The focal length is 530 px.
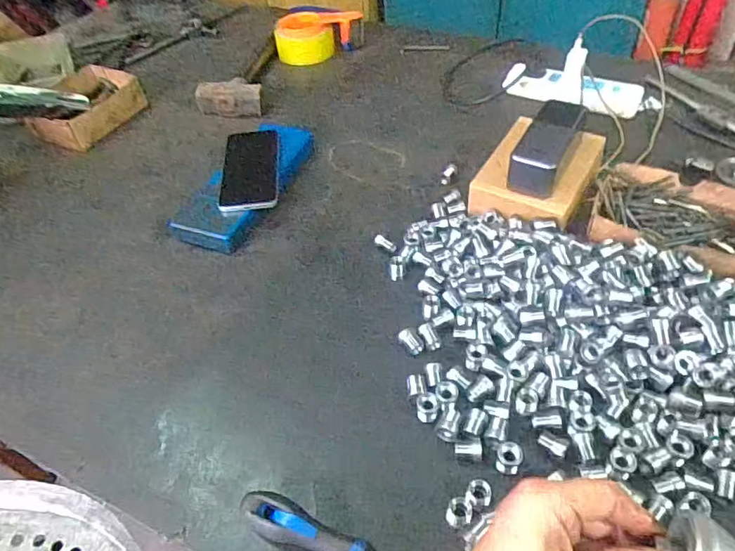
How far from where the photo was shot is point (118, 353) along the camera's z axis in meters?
0.579

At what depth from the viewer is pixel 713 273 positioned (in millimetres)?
561

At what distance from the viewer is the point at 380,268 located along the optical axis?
2.071 feet

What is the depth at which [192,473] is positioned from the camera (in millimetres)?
476

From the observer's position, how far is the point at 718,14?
190.9cm

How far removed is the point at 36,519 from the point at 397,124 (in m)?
0.685

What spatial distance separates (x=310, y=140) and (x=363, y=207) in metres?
0.170

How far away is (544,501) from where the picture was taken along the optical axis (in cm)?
26.3

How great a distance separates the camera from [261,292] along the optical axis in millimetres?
631

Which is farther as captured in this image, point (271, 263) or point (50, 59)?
point (50, 59)

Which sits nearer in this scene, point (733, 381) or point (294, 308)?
point (733, 381)

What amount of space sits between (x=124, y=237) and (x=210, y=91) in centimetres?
31.5

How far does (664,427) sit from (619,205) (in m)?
0.274

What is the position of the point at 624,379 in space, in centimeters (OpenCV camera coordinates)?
(23.2, 9.4, 48.0)

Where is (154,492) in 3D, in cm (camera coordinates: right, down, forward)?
(-18.7, 19.1, 46.7)

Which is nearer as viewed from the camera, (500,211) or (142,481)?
(142,481)

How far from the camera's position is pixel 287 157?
763 millimetres

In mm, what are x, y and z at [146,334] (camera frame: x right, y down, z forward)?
(-246, 66, 591)

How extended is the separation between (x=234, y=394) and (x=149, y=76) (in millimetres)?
693

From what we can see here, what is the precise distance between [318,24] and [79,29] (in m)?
0.482

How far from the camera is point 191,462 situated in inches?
18.99

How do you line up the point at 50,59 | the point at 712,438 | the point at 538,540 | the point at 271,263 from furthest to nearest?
1. the point at 50,59
2. the point at 271,263
3. the point at 712,438
4. the point at 538,540

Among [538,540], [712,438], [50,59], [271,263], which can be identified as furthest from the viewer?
[50,59]
